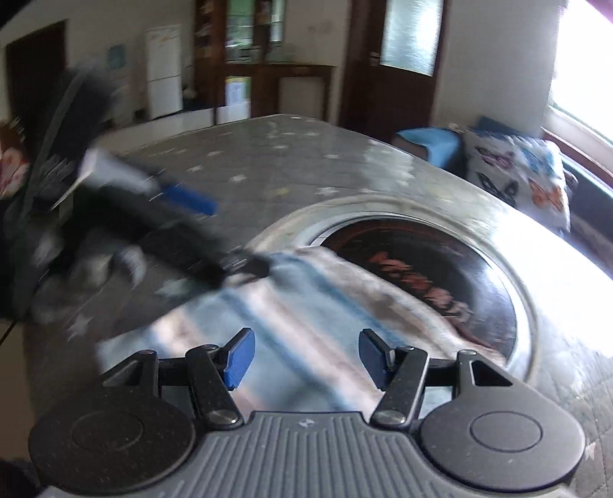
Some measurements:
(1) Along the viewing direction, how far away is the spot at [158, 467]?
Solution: 37 millimetres
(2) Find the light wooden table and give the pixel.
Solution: not in frame
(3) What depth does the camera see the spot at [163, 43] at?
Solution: 2643 millimetres
